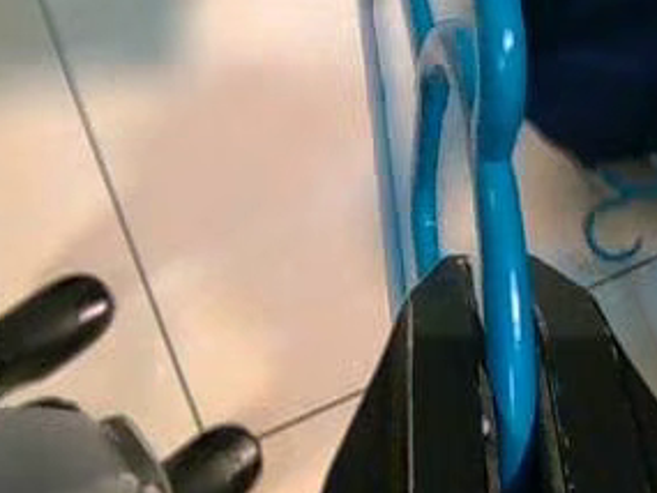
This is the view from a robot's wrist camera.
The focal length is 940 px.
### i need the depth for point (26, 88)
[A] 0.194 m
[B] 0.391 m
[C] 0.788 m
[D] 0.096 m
C

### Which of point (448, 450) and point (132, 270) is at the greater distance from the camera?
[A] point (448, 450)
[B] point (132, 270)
B

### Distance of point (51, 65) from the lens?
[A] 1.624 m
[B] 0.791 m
B

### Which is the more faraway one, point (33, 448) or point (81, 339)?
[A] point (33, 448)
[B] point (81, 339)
B

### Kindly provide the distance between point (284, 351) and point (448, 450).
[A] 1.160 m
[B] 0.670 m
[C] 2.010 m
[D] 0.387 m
B

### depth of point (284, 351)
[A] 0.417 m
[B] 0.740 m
B

